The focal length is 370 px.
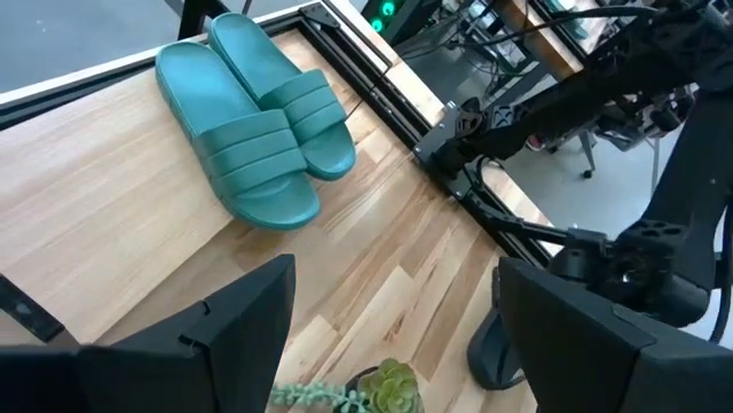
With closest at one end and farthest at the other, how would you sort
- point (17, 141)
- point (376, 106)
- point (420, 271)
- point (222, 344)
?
point (222, 344) < point (17, 141) < point (420, 271) < point (376, 106)

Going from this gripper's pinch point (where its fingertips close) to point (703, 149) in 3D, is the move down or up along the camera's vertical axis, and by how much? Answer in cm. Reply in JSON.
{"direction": "up", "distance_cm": 7.1}

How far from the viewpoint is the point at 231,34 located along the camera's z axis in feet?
1.591

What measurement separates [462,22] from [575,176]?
4.730ft

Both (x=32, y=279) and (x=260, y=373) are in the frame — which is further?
(x=32, y=279)

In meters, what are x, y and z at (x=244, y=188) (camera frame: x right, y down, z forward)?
(-0.131, -0.022, 0.391)

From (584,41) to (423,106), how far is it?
125.6 cm

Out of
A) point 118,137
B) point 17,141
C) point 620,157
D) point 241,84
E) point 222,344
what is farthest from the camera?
point 620,157

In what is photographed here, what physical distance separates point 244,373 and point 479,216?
0.665m

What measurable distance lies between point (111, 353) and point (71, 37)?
71.15 inches

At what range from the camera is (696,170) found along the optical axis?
0.317 m

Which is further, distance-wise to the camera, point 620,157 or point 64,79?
point 620,157

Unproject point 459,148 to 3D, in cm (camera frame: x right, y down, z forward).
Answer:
(15.7, -10.6, 64.2)

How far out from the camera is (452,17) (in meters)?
2.509

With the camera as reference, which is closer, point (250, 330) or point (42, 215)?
point (250, 330)

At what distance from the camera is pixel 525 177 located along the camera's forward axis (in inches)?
97.02

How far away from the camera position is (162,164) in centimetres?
39.2

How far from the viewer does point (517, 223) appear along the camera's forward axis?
2.185 feet

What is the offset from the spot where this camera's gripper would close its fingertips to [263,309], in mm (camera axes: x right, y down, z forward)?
(-33, 3, -29)

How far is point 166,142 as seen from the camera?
405 millimetres

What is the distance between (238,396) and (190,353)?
0.020m

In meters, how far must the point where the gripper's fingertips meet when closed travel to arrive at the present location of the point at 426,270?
0.492

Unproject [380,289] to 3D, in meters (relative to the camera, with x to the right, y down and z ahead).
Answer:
(0.017, 0.113, 0.529)

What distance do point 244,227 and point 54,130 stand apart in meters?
0.209

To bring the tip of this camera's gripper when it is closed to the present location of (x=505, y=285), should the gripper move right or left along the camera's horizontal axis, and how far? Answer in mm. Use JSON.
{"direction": "right", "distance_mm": 27}

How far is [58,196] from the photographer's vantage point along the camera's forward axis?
1.090ft

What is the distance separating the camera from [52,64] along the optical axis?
1.271m
